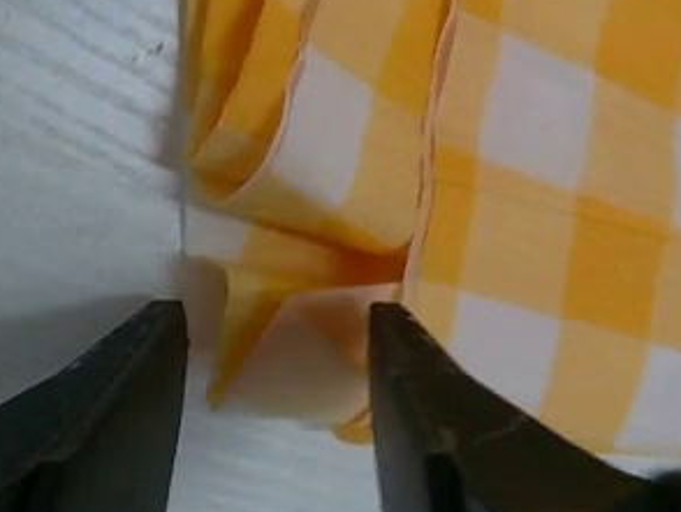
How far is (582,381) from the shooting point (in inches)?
7.38

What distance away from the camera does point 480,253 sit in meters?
0.165

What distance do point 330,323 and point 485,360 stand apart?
0.035 metres

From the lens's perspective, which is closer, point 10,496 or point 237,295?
point 10,496

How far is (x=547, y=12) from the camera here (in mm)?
171

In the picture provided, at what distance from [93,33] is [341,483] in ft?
0.310

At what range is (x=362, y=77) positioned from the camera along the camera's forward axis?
0.476 feet

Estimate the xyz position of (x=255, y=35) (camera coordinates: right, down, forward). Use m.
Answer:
(-0.013, -0.034, 0.137)

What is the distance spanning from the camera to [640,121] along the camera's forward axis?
0.187 metres

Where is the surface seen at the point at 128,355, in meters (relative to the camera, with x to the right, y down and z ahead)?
(-0.027, 0.013, 0.115)

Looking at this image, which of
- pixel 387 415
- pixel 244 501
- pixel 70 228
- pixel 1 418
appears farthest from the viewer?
pixel 244 501

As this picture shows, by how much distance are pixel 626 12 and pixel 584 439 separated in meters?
0.088

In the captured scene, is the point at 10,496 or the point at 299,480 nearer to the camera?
the point at 10,496

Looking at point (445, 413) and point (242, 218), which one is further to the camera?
point (242, 218)

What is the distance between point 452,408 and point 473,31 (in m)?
0.085

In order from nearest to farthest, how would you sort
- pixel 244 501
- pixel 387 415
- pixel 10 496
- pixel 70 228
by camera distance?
pixel 10 496, pixel 387 415, pixel 70 228, pixel 244 501

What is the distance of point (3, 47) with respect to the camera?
13.2cm

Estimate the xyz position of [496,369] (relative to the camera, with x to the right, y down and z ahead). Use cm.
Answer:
(3.0, 2.2, 17.5)

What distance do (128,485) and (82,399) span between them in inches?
0.50

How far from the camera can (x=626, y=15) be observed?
18.3 centimetres

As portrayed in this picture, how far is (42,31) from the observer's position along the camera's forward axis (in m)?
0.135

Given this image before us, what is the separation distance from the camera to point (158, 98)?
0.145m

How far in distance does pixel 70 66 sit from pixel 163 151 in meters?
0.020
